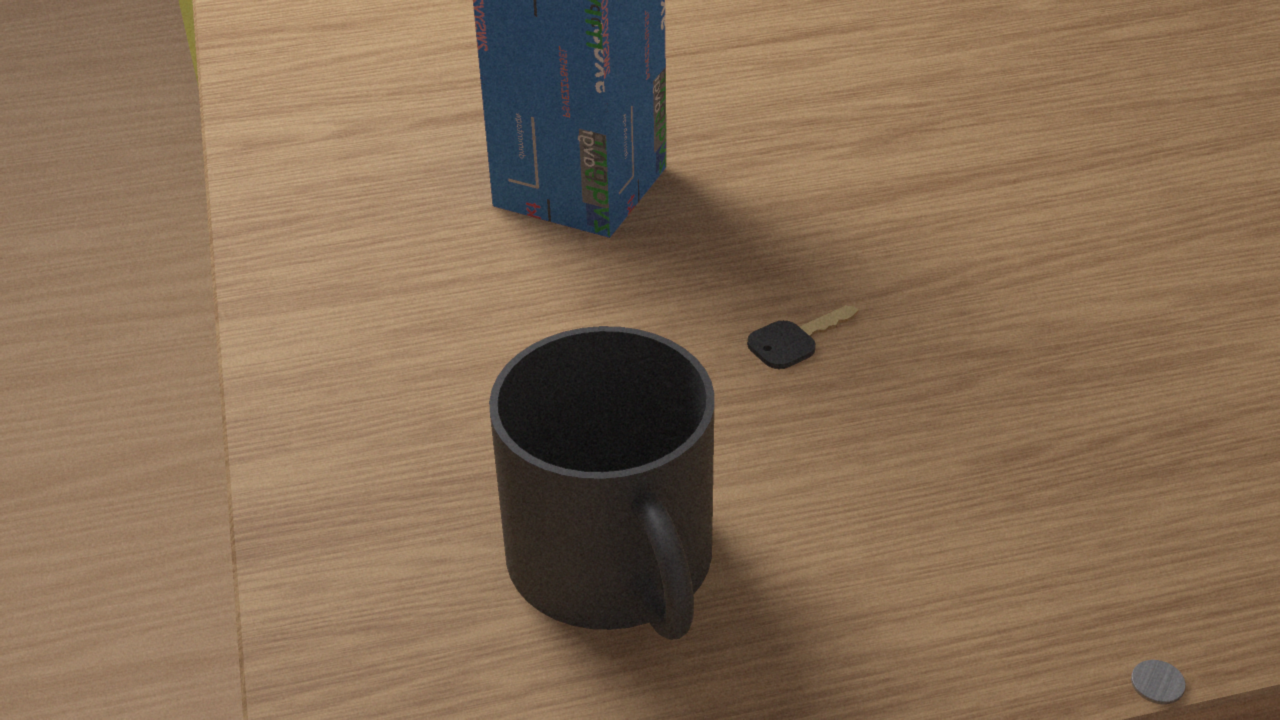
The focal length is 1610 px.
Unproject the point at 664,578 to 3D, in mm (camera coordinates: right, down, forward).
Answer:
(8, 74, 544)

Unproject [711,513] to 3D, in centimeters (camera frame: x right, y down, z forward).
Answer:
(2.7, 5.8, 60.9)

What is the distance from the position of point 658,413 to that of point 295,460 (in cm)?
15.9

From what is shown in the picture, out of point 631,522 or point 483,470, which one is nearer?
point 631,522

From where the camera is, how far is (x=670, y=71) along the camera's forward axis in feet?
2.966

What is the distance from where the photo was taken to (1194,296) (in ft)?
2.444

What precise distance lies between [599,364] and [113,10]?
229.0cm

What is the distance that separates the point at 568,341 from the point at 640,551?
86 millimetres

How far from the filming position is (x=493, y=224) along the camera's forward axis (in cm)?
79.8

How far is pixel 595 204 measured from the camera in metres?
0.777

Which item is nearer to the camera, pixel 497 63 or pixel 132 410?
pixel 497 63

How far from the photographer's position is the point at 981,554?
628 millimetres

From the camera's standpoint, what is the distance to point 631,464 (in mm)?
654

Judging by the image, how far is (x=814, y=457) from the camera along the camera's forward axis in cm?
67.0

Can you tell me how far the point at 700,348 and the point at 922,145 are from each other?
201 millimetres

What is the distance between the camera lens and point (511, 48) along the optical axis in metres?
0.740

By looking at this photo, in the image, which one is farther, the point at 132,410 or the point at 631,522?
the point at 132,410
